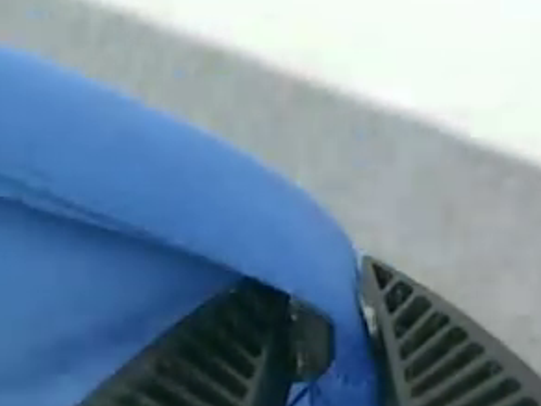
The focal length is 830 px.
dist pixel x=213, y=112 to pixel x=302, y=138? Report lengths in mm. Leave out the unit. 60
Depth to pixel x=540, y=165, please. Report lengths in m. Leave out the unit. 0.59
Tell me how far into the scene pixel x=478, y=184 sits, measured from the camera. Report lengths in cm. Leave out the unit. 56
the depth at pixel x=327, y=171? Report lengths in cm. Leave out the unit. 54
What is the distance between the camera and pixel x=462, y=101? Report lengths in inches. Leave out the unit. 23
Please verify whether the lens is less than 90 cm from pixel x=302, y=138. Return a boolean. True
